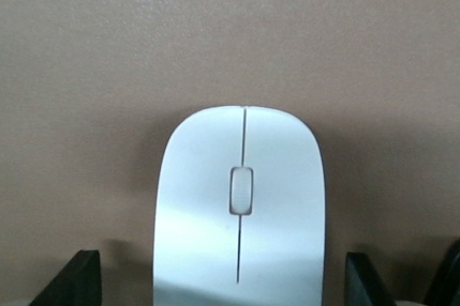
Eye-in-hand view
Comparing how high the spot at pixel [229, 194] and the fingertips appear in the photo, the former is higher.
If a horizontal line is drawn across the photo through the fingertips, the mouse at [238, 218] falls above it.
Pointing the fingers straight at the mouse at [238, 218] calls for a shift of 0.3 inches to the right and 1.0 inches up.
